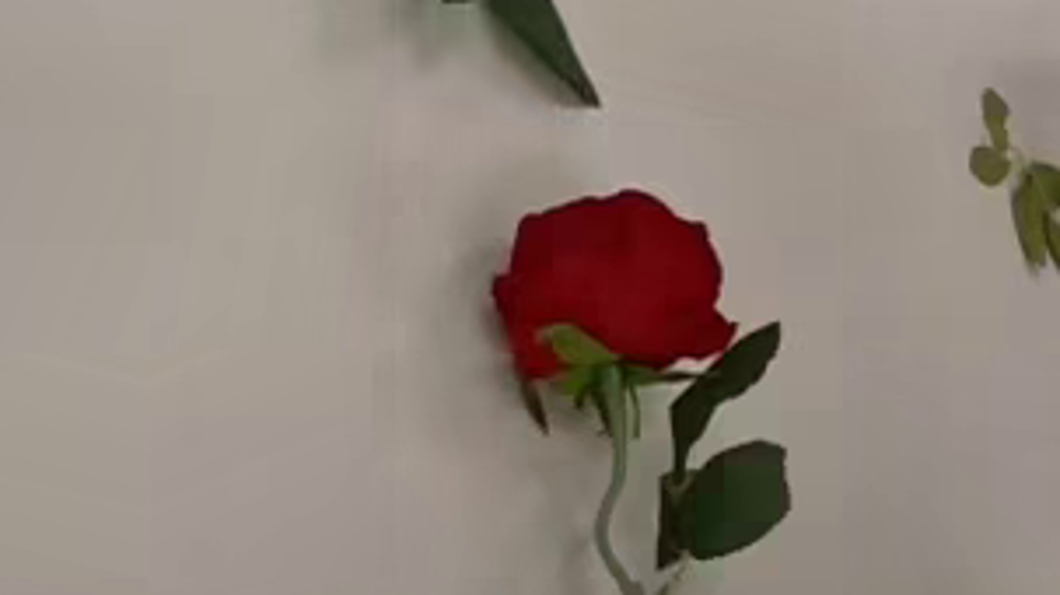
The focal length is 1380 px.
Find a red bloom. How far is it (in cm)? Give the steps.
Pixel: (641, 278)
Opposite edges: (497, 310), (719, 263)
Size in pixels = sqrt((719 - 497)^2 + (310 - 263)^2) = 227 px
True size: about 8.2 cm
Depth = focal length * true size / size in pixels = 1380 * 8.2 / 227 = 49.9 cm
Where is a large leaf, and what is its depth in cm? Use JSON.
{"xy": [739, 365], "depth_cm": 50.5}
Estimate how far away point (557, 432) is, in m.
0.521
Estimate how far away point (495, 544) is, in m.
0.483
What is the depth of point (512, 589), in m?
0.481
